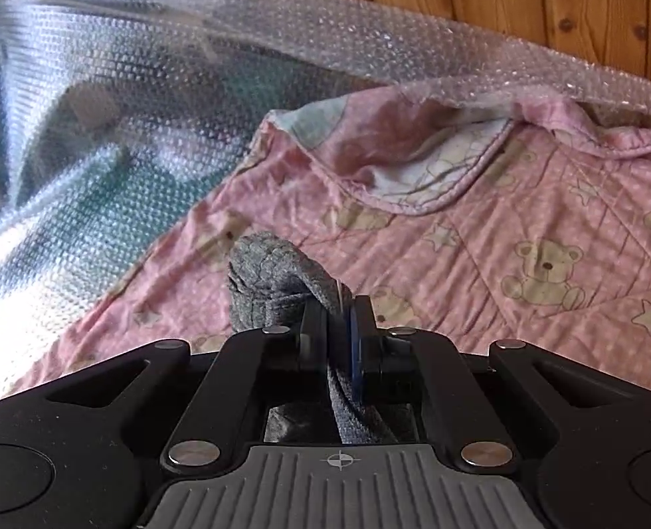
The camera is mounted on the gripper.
the spot at 149,16 range from camera = 0.47 metres
straight-line distance the spot at 81,406 to the spot at 523,76 = 0.36 metres
the spot at 583,19 distance from viewpoint = 0.32 metres
the spot at 234,457 distance to camera = 0.06 metres
the spot at 81,406 distance from lens = 0.07 metres
camera depth of the spot at 523,76 = 0.33 metres
measured depth of the spot at 93,230 = 0.53 metres
the spot at 472,160 camera range = 0.40 metres
